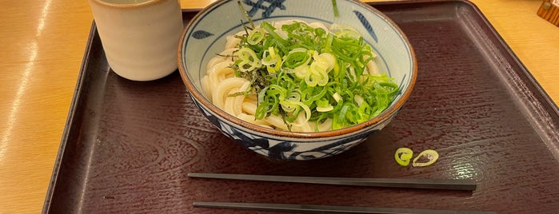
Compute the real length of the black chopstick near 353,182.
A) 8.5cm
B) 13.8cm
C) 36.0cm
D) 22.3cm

D) 22.3cm

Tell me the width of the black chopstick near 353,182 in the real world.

0.6cm

